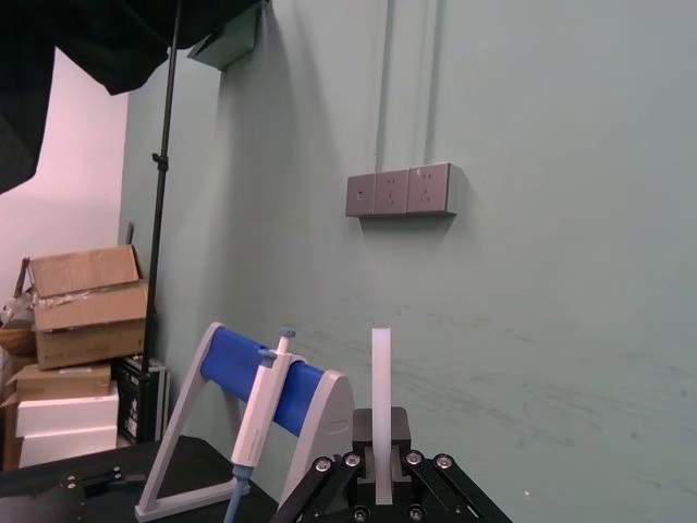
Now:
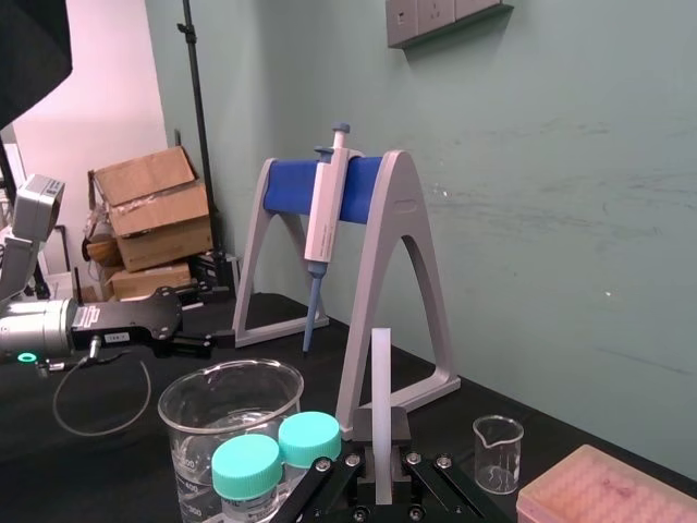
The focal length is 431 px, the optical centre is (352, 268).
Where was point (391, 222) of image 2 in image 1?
[322, 443]
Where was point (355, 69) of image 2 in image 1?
[314, 222]
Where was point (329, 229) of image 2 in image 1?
[261, 432]
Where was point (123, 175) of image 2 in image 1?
[62, 267]
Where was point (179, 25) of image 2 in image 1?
[154, 155]
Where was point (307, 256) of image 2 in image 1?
[234, 460]
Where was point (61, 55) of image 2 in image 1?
[28, 157]
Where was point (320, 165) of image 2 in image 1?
[261, 368]
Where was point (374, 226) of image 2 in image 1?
[305, 444]
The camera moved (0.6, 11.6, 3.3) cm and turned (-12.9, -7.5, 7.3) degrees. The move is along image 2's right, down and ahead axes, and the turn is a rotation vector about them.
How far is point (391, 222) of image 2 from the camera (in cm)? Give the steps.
In image 1: (322, 443)
Lens distortion: small
Corrected for the turn = (322, 443) rotated by (12.9, 7.5, -7.3) degrees = (394, 337)
Parallax in y = 337 − 222 = 115 px
Pixels from centre = 337 − 268 = 69 px
Depth = (focal length × move down − pixels from centre × move ahead) ÷ parallax = (431 × 11.6 − 69 × 3.3) ÷ 115 = (4999.6 − 227.7) ÷ 115 = 4771.9 ÷ 115 = 41.5 cm
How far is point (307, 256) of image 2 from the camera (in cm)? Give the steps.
In image 1: (234, 460)
Lens distortion: small
Corrected for the turn = (234, 460) rotated by (12.9, 7.5, -7.3) degrees = (316, 358)
Parallax in y = 358 − 256 = 102 px
Pixels from centre = 358 − 268 = 90 px
Depth = (focal length × move down − pixels from centre × move ahead) ÷ parallax = (431 × 11.6 − 90 × 3.3) ÷ 102 = (4999.6 − 297) ÷ 102 = 4702.6 ÷ 102 = 46.1 cm
